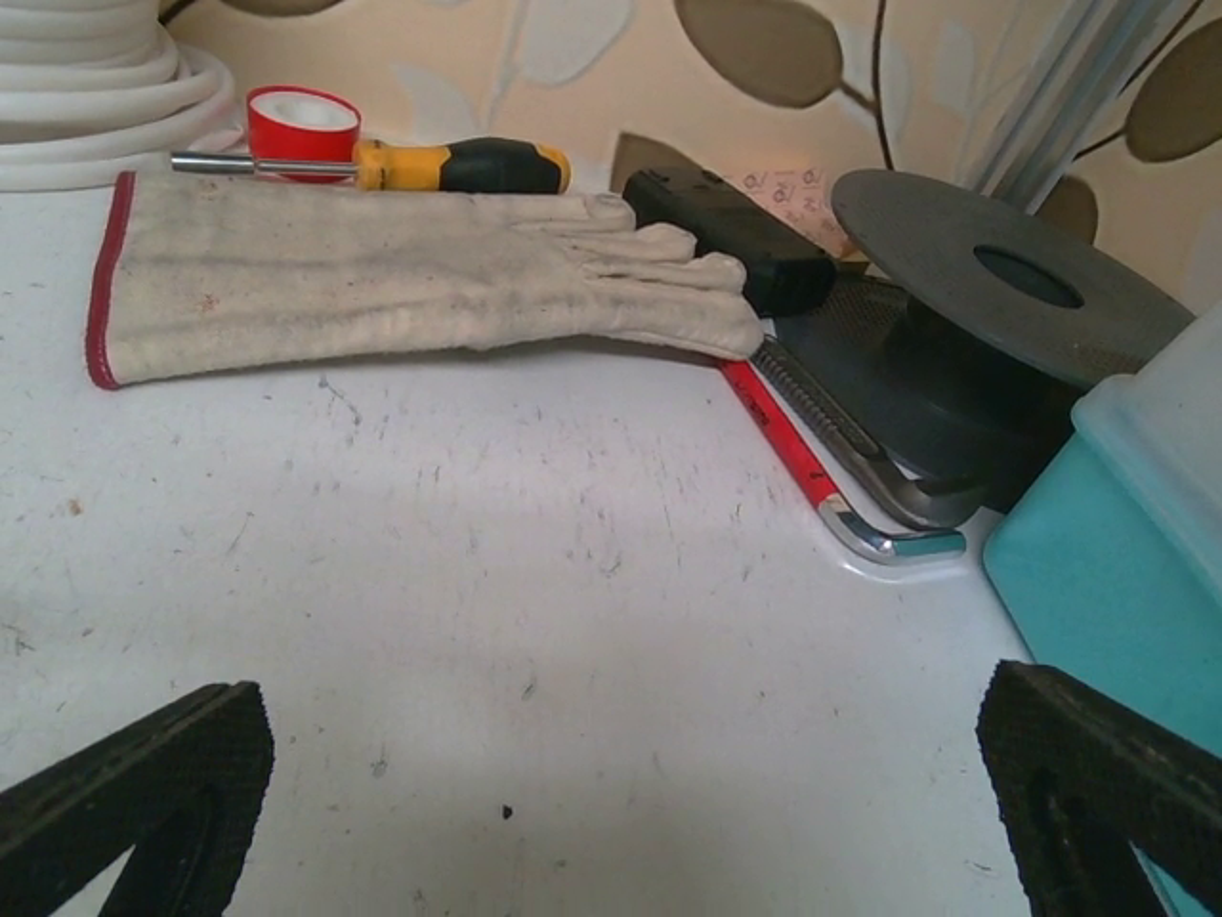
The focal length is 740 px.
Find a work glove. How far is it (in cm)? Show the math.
Location: (403, 277)
Opposite edges: (95, 282), (692, 254)
Apparent size = √((692 − 95)² + (282 − 254)²) = 598 px
True size ≈ 23.4 cm
Distance = focal length × true size / apparent size = 740 × 23.4 / 598 = 29.0 cm
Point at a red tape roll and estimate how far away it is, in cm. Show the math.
Location: (302, 125)
Opposite edges: (249, 124), (359, 124)
Apparent size = 359 − 249 = 110 px
True size ≈ 4.8 cm
Distance = focal length × true size / apparent size = 740 × 4.8 / 110 = 32.3 cm
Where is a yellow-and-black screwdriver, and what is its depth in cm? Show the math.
Location: (449, 170)
Opposite edges: (172, 158), (569, 167)
Apparent size = √((569 − 172)² + (167 − 158)²) = 397 px
True size ≈ 17.7 cm
Distance = focal length × true size / apparent size = 740 × 17.7 / 397 = 33.0 cm
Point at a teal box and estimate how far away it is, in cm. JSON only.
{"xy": [1127, 554], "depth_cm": 21.8}
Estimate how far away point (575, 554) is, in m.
0.23
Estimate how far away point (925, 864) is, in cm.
18.6
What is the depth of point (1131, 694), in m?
0.21
